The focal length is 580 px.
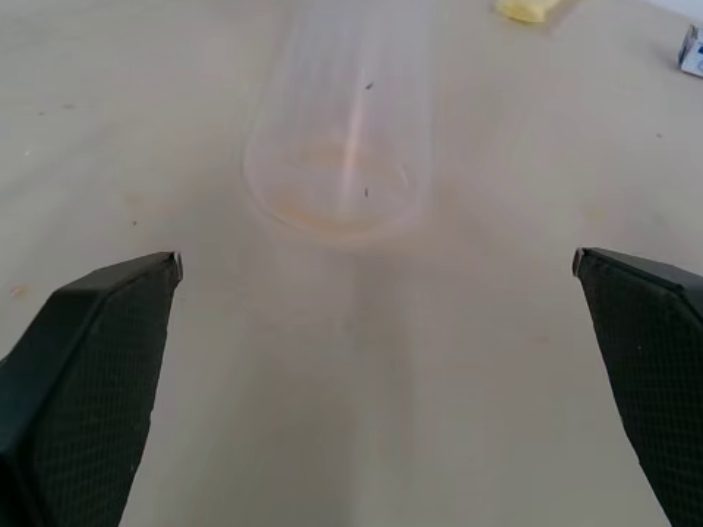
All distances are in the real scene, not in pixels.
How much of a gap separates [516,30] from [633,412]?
0.535 m

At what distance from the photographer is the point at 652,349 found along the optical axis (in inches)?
3.07

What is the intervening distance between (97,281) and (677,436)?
78 millimetres

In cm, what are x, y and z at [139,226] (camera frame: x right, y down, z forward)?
(-9.2, -1.6, 24.9)

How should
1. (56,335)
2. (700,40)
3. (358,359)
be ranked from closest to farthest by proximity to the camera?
(56,335)
(358,359)
(700,40)

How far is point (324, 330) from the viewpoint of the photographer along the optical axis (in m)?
0.220

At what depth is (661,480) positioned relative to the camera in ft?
0.253

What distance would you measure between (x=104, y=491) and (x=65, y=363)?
1.8 centimetres

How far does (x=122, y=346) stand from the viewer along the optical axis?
0.076 m

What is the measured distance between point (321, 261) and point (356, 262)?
15 millimetres

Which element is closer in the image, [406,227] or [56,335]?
[56,335]

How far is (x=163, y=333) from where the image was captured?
9.5 cm

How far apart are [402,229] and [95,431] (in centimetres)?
21.8

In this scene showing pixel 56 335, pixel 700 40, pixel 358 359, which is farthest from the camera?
pixel 700 40

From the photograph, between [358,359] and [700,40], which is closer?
[358,359]

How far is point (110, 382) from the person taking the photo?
2.84 inches

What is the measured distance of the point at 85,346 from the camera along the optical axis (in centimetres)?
6.6

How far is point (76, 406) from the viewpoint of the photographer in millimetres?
64

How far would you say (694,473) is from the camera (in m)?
0.070

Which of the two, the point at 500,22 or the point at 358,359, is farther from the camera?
the point at 500,22

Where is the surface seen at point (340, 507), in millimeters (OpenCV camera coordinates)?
(-3, 68, 164)

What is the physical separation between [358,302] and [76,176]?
0.146 metres

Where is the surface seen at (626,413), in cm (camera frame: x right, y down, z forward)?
(4.0, 2.2, 8.6)
